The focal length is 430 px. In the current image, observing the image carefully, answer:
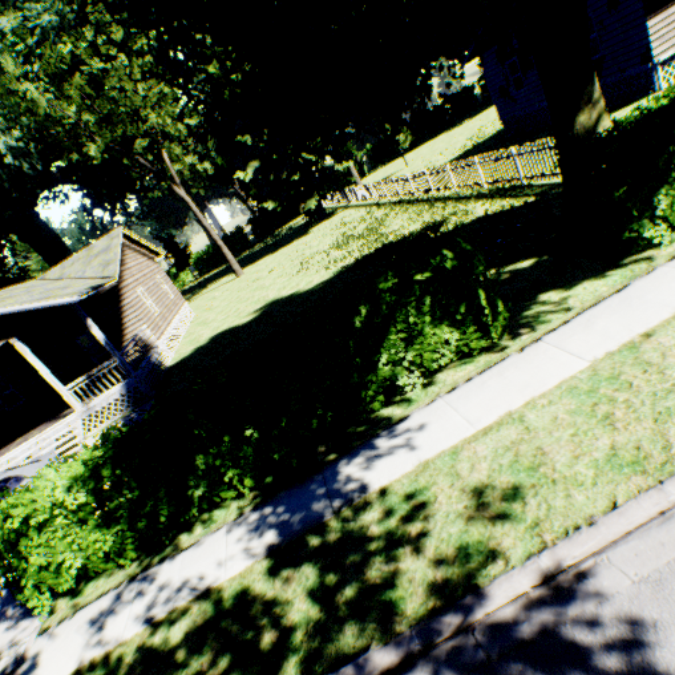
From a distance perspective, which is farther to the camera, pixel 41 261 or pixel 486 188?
pixel 41 261

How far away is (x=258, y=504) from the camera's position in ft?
21.9

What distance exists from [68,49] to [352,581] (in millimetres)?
30412

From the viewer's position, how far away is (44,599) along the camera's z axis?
702cm

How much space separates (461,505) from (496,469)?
2.01 feet

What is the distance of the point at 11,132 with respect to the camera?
28598 mm

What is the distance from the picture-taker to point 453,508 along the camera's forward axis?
15.6 ft

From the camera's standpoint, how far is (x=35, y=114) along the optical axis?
26900 mm

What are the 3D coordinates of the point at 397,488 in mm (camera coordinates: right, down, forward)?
(792, 1996, 5459)

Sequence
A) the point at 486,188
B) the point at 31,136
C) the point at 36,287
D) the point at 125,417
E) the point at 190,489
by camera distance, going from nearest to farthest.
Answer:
the point at 190,489
the point at 125,417
the point at 486,188
the point at 36,287
the point at 31,136

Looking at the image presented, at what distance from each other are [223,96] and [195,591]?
38389 millimetres

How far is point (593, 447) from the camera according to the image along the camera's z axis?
458cm

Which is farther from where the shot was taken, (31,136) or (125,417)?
(31,136)

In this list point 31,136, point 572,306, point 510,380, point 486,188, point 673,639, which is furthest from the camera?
point 31,136

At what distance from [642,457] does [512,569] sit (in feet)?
5.67

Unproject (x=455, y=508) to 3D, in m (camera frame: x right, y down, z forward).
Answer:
(1.34, 1.96, 4.74)

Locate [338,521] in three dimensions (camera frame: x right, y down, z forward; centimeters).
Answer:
(1, 246, 546)

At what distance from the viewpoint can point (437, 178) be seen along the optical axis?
2138 cm

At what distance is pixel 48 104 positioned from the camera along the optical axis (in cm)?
2803

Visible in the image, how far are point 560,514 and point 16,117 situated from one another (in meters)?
35.8

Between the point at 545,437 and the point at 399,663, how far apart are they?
9.60 feet

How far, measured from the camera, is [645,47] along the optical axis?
16587 mm

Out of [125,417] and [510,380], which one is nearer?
[510,380]
